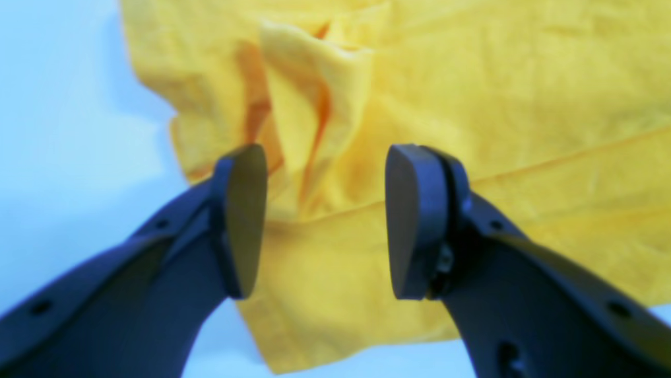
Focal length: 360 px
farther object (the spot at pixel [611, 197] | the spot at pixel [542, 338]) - The spot at pixel [611, 197].
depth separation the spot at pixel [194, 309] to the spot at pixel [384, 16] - 62 mm.
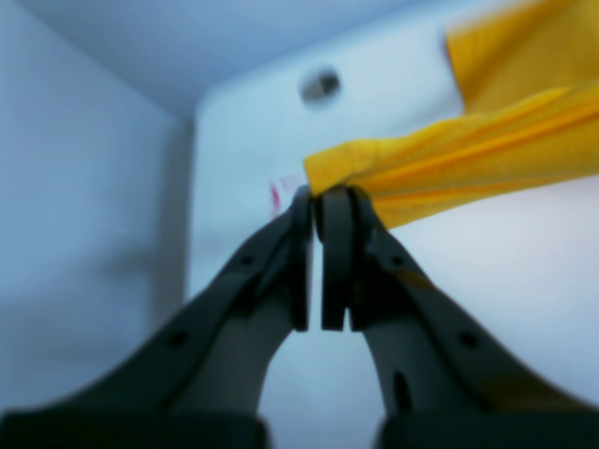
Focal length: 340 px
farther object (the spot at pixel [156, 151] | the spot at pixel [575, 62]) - The spot at pixel [156, 151].
